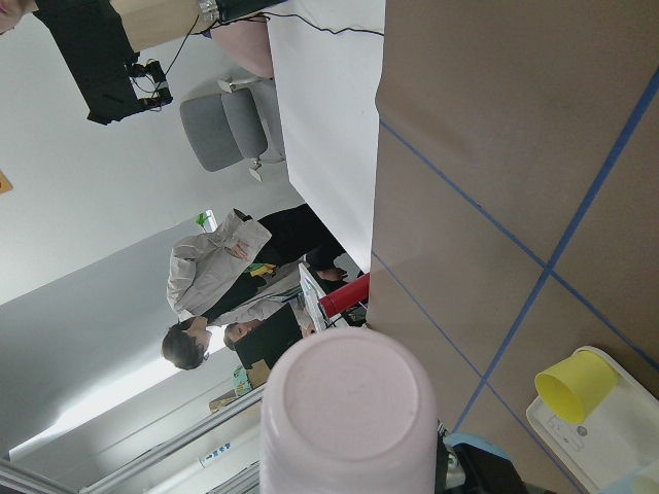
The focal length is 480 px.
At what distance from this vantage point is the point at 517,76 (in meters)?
0.56

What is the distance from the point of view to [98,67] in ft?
3.73

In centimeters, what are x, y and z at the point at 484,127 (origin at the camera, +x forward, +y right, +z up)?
(64.4, 20.8, 16.0)

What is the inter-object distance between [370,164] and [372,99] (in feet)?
0.63

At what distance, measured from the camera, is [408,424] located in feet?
0.56

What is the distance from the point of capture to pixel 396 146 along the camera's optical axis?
2.834 feet

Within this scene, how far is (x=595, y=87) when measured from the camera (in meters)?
0.48

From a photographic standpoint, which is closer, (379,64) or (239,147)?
(379,64)

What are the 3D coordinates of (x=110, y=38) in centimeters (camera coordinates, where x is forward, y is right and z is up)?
(110.9, -51.4, 48.3)

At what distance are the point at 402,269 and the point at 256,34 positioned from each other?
87.2 cm

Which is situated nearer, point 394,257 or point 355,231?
point 394,257

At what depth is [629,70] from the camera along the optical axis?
442 millimetres

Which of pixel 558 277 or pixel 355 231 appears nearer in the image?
pixel 558 277

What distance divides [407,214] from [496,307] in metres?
0.25

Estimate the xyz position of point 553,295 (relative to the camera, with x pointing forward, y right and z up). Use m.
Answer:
(0.676, 0.316, -0.072)

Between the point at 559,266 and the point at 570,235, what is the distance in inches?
2.29

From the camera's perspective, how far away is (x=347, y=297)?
4.611 feet

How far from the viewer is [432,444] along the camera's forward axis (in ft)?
0.58

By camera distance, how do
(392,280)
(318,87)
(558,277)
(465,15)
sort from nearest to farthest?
(465,15), (558,277), (392,280), (318,87)

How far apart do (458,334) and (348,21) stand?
2.306 feet

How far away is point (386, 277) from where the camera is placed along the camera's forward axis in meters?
1.18

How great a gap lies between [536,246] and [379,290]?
0.64 m

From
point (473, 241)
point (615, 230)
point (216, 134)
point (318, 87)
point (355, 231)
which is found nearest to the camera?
point (615, 230)
